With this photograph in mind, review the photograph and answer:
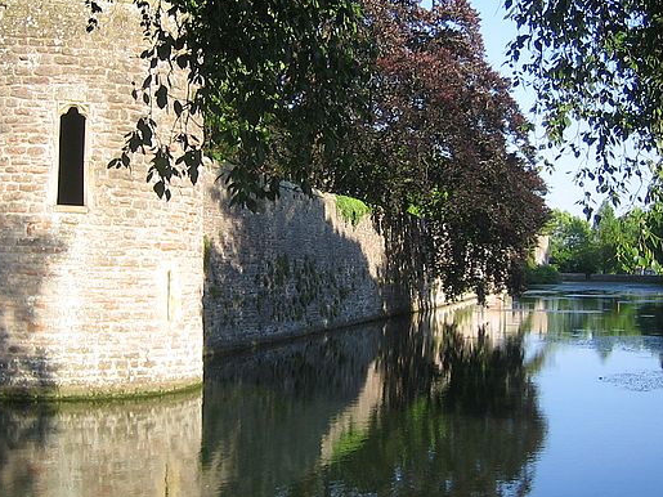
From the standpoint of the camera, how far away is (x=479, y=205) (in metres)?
28.7

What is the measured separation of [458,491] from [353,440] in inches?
99.5

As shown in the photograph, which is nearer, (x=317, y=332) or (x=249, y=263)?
(x=249, y=263)

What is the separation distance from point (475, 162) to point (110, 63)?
16852mm

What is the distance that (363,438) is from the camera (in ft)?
34.7

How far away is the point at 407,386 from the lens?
15034 millimetres

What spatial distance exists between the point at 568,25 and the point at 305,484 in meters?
4.37

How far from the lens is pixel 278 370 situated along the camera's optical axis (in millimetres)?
17254

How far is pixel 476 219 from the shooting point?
29834mm

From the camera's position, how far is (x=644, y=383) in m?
15.9

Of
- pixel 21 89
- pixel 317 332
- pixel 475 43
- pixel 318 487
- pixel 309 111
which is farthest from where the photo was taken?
pixel 475 43

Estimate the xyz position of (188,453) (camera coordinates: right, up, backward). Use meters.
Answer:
(-1.41, -2.03, -9.73)

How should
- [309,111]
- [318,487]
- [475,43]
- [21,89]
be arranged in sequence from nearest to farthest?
[309,111]
[318,487]
[21,89]
[475,43]

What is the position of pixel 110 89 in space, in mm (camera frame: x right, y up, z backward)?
(-3001, 2157, -13407)

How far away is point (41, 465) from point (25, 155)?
17.9 feet

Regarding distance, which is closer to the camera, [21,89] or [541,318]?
[21,89]

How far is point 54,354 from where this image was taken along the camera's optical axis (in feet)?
43.0

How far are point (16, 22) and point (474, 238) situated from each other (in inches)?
775

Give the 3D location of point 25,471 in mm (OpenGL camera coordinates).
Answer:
(-2727, -1990, -8827)

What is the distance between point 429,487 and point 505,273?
24562 millimetres

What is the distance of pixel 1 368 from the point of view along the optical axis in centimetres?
1319

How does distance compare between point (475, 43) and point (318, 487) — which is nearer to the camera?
point (318, 487)

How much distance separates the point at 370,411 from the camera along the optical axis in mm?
12577
